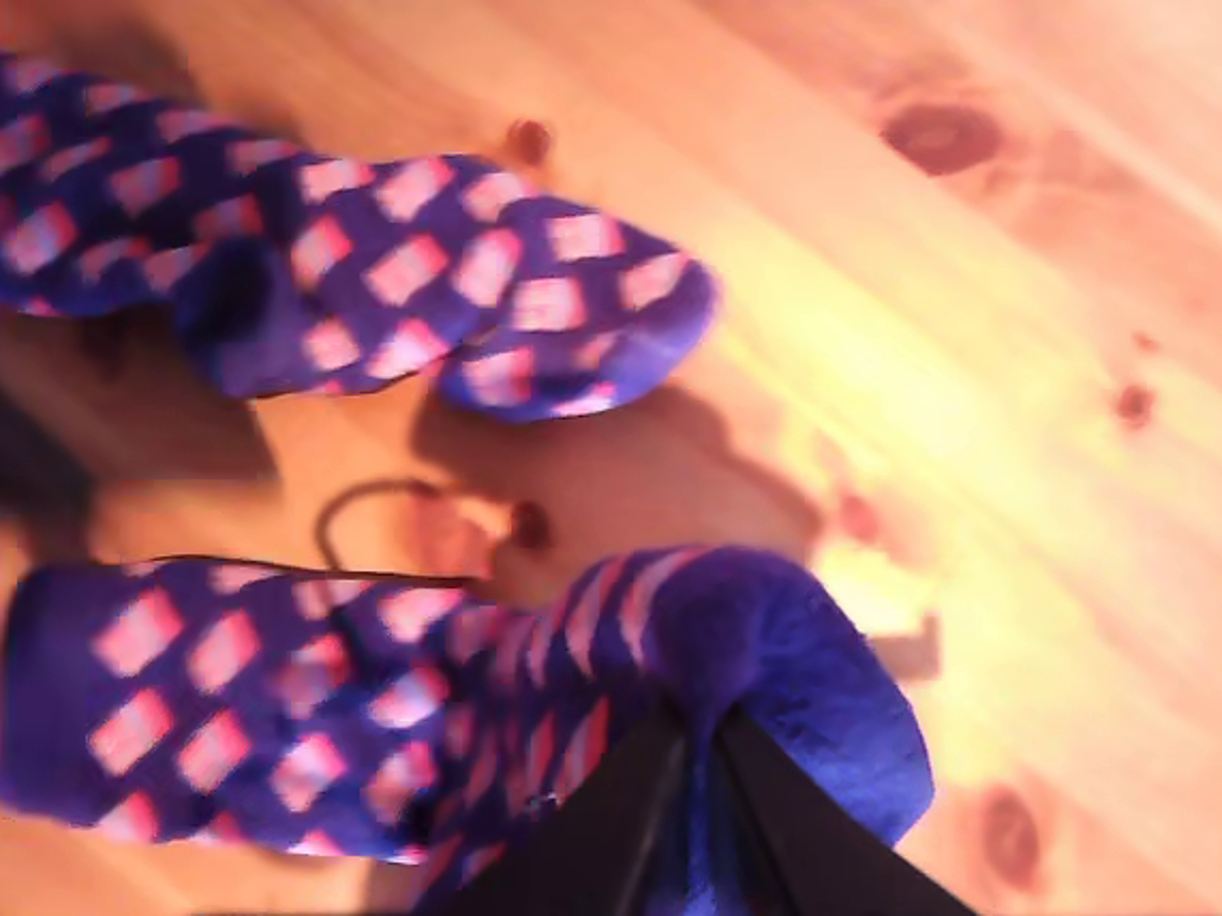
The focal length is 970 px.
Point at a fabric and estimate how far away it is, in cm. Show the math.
Position in the image: (313, 272)
Edge pixels: (302, 389), (353, 162)
Apparent span = sqrt((353 - 302)^2 + (389 - 162)^2) = 233 px
Physical span: about 7.3 cm
Distance from the camera = focal length * physical span / apparent span = 970 * 7.3 / 233 = 30.4 cm
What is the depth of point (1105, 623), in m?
0.317
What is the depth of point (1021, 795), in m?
0.308
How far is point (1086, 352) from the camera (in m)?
0.329
